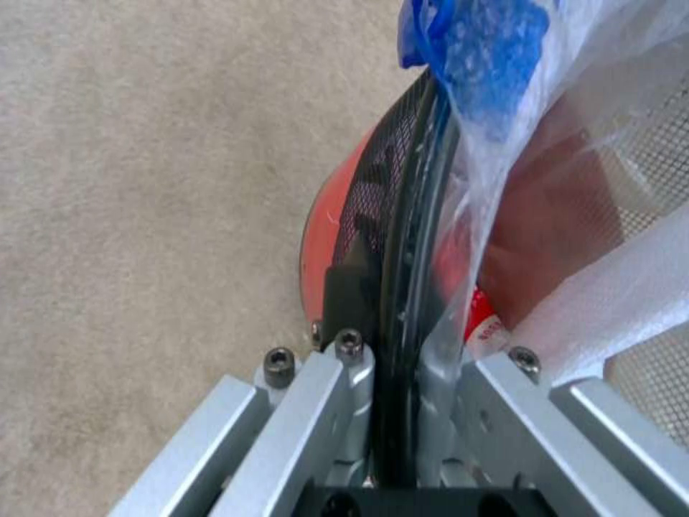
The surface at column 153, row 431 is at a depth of 34.2 centimeters.
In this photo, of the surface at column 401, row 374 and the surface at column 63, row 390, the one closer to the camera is the surface at column 401, row 374.
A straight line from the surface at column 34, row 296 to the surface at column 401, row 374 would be 38.8 centimeters long.
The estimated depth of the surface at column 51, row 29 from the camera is 37.6 centimeters.
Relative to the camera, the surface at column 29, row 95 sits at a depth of 35.9 centimeters.
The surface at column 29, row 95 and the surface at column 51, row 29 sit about 6.2 centimeters from each other.
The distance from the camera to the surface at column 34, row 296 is 33.1 centimeters.
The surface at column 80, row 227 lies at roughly 35.0 centimeters from the camera.
